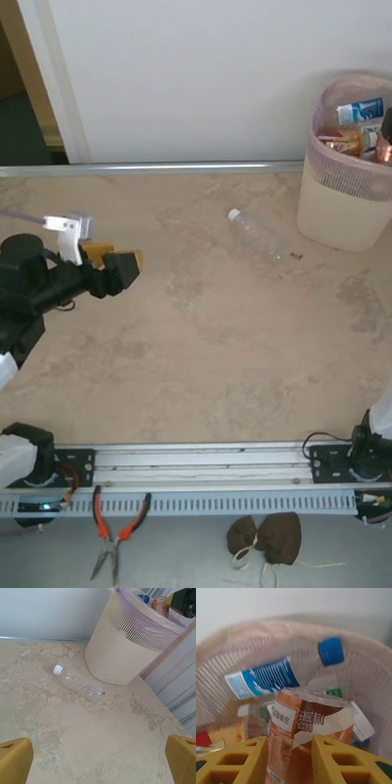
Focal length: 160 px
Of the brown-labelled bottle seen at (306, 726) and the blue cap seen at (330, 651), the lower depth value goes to the brown-labelled bottle.
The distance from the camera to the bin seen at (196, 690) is 8 inches.
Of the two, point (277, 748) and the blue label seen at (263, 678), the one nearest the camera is point (277, 748).
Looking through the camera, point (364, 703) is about 8 inches away.
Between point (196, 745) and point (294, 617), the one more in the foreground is point (196, 745).
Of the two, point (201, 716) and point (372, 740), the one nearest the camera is point (372, 740).
